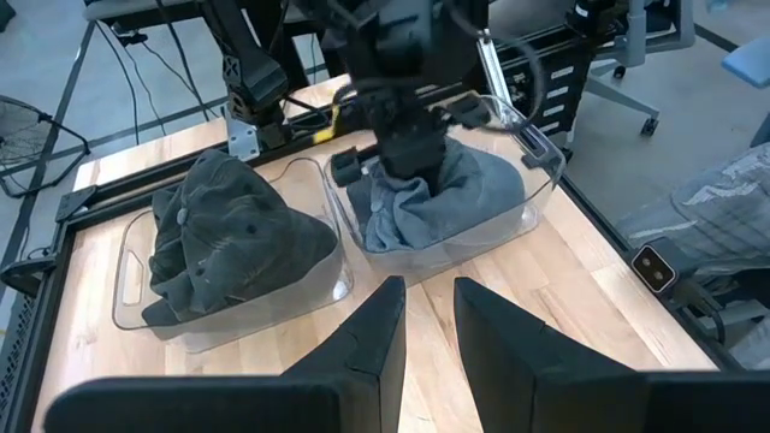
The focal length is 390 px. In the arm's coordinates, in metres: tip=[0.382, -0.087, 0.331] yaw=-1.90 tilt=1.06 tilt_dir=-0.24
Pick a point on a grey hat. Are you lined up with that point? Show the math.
Grey hat: pixel (477, 191)
Where the gripper would land if it went straight down: below the picture
Offset right in the picture ≈ 0.051 m
Offset up in the picture ≈ 0.234 m
Picture right, in the arm's axes = (cos(yaw), sin(yaw)) = (cos(-1.90), sin(-1.90)) = (-0.323, -0.946)
Picture up, in the arm's axes = (-sin(yaw), cos(yaw)) = (0.946, -0.323)
Move = offset right × picture right + offset up × picture up = 0.051 × (-0.323, -0.946) + 0.234 × (0.946, -0.323) = (0.205, -0.124) m
Target = tip + move = (0.382, -0.087) + (0.205, -0.124) = (0.587, -0.211) m
Distance to move = √(0.205² + (-0.124)²) = 0.240 m
Lined up (within 0.02 m)? 0.240 ≥ 0.02, so no
